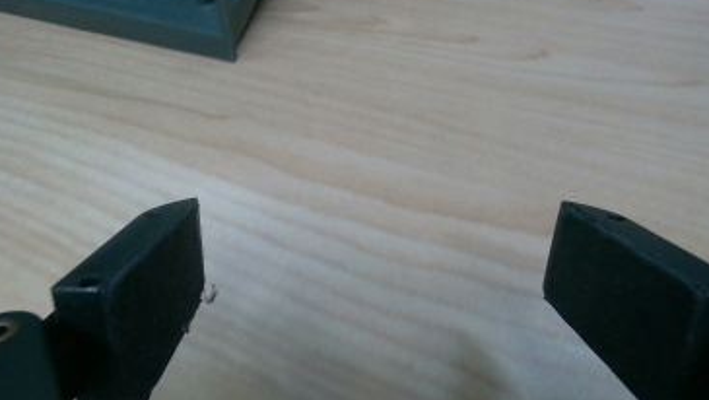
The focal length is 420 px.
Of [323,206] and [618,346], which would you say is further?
[323,206]

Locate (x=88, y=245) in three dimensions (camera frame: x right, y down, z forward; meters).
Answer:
(-0.086, 0.015, 0.130)

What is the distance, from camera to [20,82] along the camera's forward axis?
0.178 meters

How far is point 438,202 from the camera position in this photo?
0.148 m

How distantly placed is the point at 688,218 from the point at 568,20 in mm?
126

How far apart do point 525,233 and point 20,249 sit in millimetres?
163

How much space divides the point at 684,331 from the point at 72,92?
0.213 metres

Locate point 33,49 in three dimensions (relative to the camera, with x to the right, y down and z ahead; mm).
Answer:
(-154, -72, 194)

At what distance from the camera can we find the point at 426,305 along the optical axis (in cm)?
12.4

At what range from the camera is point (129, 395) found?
0.062 m

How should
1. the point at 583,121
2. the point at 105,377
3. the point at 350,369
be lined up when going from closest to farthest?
the point at 105,377 < the point at 350,369 < the point at 583,121

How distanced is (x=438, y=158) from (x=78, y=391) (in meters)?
0.132

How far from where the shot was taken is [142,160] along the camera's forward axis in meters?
0.153

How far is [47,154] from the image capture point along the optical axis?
15.3 cm

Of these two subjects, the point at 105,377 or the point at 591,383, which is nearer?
the point at 105,377

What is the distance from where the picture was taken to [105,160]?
0.153 m

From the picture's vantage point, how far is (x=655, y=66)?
20.2cm

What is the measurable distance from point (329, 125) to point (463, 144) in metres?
0.053

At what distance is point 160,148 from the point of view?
6.20 inches

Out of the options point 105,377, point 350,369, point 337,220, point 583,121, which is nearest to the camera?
point 105,377

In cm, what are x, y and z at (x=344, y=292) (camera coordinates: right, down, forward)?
(-0.3, 2.7, 12.5)

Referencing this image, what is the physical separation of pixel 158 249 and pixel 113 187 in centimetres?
9.3
